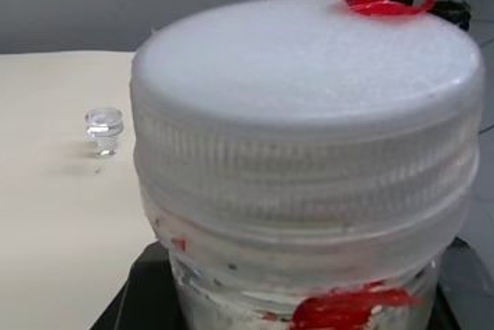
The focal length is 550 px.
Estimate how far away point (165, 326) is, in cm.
6.4
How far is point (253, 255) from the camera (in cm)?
5.6
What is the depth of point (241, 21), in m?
0.067
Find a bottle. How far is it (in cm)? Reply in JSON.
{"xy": [295, 208], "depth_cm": 5.3}
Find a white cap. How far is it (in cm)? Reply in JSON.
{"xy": [350, 167], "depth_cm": 5.2}
